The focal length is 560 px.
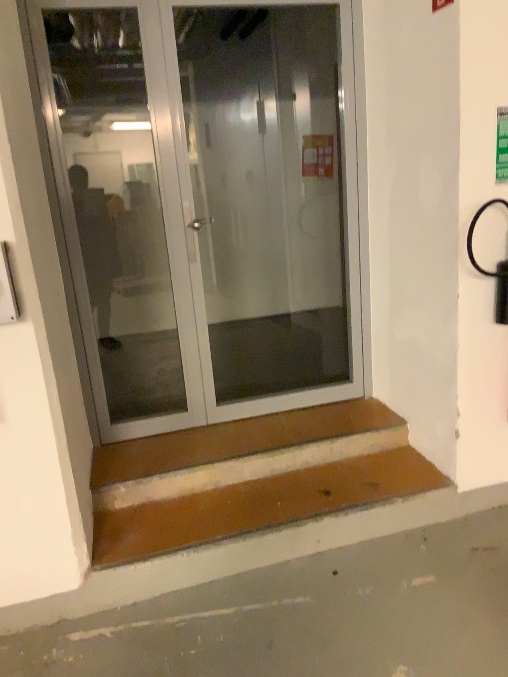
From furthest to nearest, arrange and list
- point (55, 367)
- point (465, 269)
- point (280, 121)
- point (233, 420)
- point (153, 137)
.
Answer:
1. point (280, 121)
2. point (233, 420)
3. point (153, 137)
4. point (465, 269)
5. point (55, 367)

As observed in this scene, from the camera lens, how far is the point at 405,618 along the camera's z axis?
6.41 ft

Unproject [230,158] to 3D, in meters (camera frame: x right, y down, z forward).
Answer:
(-0.19, -1.48, 4.83)

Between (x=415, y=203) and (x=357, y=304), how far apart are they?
2.17 feet

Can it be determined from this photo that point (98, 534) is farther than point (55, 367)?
Yes

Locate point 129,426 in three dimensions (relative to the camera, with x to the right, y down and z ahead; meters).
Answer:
(-0.63, 0.49, 2.88)

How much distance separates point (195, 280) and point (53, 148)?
0.87 metres

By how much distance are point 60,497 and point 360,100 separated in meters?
2.20

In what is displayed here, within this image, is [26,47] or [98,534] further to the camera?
[98,534]

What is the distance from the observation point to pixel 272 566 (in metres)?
2.27

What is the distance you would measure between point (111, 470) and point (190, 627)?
0.85m

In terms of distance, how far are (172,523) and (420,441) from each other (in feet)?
4.07

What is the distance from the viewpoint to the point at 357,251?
2.86 meters

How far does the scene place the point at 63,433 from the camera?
1990 mm

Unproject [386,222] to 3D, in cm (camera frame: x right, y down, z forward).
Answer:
(65, -53, 275)

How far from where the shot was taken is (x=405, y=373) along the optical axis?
110 inches

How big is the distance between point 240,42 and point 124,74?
996 mm

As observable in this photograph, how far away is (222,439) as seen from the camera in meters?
2.70

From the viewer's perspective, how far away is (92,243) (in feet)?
15.2

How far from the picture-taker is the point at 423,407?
266 centimetres

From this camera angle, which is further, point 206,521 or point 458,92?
point 206,521

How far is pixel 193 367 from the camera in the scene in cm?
287

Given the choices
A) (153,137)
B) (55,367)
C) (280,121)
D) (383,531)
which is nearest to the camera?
(55,367)
